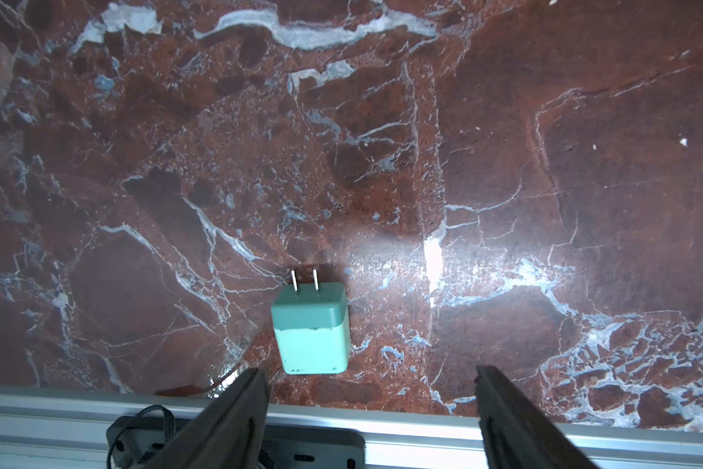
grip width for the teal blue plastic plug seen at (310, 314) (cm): 4.2
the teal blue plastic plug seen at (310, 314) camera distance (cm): 15.3
